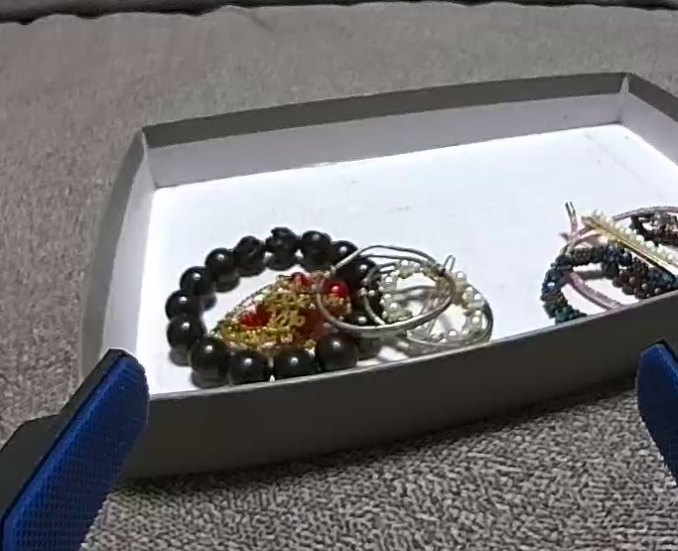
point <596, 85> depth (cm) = 33.3
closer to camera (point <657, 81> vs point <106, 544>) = point <106, 544>
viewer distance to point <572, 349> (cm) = 17.0
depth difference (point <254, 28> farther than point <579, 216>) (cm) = 31.4
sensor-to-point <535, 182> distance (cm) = 29.8
